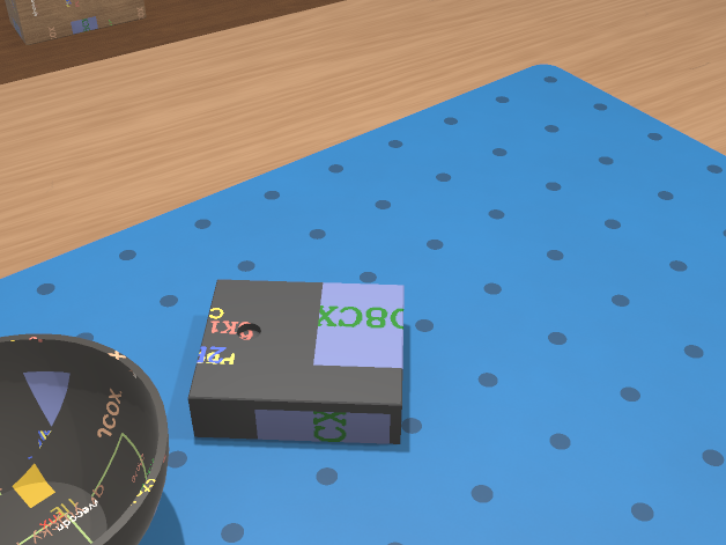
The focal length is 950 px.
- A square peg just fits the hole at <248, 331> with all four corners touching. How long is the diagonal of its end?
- approximately 0.9cm
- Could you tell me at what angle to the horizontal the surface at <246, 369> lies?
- approximately 0°
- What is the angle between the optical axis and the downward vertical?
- approximately 50°
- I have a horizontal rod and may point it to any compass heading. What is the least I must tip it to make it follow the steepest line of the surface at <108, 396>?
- approximately 71°
